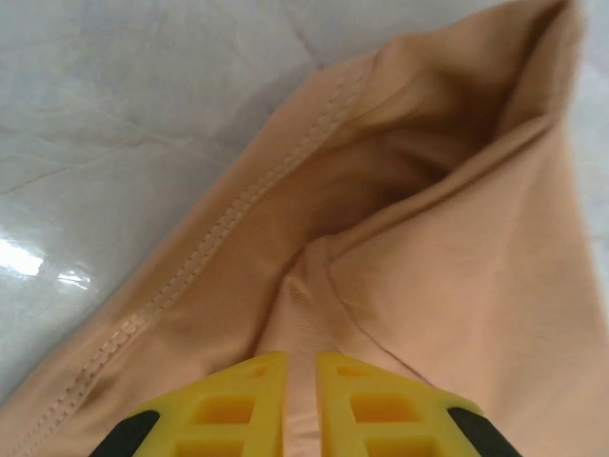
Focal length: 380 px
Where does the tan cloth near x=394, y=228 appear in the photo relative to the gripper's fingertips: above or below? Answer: above
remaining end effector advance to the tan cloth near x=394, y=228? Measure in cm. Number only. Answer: 2.4
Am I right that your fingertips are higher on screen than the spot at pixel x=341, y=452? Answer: yes
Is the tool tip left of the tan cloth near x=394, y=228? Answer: yes
